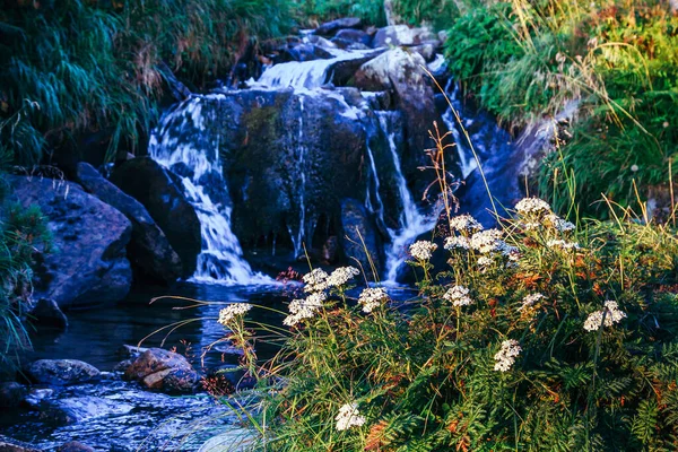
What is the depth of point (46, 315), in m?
6.33
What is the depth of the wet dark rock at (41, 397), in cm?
450.0
